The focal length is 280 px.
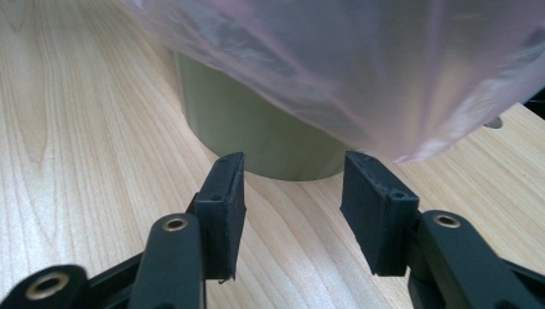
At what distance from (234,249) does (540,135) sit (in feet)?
1.263

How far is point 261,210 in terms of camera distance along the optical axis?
0.572 feet

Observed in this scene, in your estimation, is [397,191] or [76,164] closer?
[397,191]

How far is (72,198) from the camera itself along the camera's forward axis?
153 mm

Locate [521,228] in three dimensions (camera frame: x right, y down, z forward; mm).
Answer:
(191, 57, 213)

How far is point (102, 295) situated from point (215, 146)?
0.435 feet

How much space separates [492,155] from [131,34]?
0.359 meters

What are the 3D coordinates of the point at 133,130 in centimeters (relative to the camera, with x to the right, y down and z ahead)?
(-9.5, -1.6, 19.0)

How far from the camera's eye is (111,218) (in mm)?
151

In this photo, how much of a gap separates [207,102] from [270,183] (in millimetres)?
67

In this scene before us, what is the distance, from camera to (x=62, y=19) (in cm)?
24.9

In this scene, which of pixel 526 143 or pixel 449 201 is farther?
pixel 526 143

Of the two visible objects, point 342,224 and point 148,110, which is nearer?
point 342,224

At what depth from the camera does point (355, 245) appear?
17.4 centimetres

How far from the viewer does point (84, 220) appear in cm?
14.7

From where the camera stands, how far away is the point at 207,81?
14.7cm

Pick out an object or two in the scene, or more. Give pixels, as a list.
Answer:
- overhanging bag (360, 58)

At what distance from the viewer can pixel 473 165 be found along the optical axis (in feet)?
0.813
